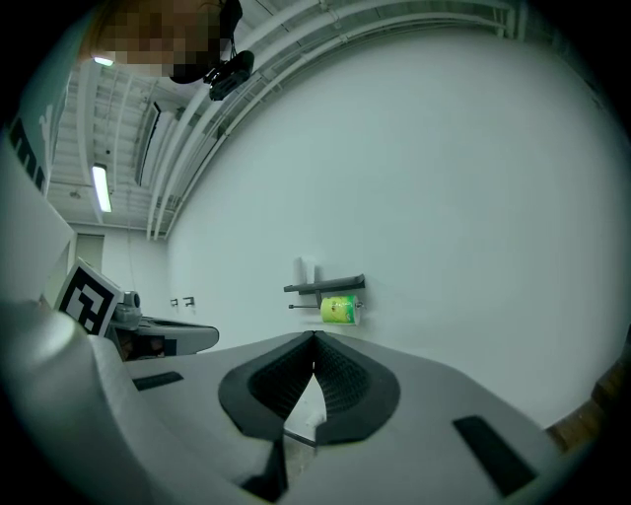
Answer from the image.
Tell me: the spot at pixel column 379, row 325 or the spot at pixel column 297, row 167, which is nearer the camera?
The spot at pixel column 379, row 325.
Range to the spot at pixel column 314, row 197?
60.6 centimetres.
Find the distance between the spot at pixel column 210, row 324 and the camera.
112.4 centimetres.
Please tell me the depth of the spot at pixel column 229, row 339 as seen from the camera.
94.5 centimetres.
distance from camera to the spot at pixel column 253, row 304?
78.8 centimetres.
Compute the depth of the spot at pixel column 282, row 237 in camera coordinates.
68.7 centimetres.
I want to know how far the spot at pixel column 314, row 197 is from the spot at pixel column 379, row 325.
55.2 centimetres.
